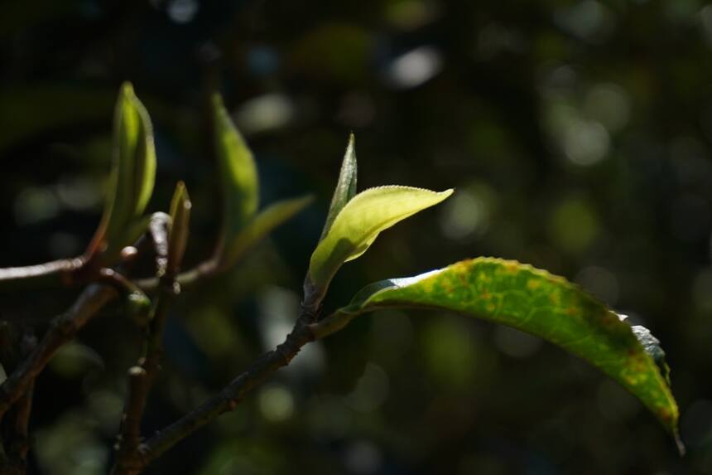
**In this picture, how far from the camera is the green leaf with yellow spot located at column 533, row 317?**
276 millimetres

